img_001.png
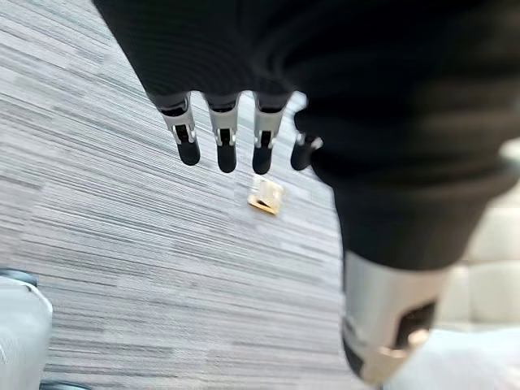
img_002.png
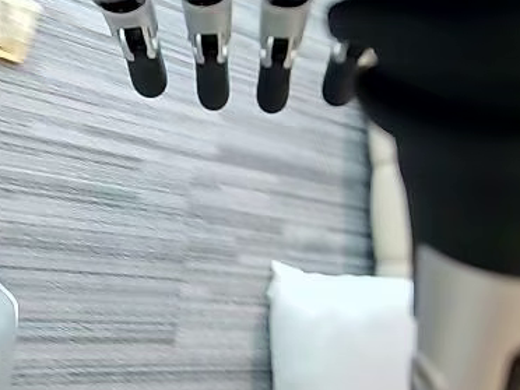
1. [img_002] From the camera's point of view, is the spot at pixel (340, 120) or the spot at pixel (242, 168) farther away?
The spot at pixel (340, 120).
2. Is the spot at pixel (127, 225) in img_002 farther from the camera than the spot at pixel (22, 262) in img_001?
Yes.
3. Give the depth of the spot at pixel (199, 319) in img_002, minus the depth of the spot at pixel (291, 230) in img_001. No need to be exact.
-111 millimeters.
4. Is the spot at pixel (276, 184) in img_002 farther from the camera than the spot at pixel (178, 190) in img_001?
Yes.
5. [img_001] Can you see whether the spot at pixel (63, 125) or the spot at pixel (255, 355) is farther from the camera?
The spot at pixel (255, 355).
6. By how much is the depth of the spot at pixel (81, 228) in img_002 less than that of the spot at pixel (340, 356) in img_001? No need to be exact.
181 millimeters.
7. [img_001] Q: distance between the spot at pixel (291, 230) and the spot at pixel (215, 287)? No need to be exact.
299 millimeters.
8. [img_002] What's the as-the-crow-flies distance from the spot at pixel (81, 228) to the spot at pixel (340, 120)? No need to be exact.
559 millimeters.
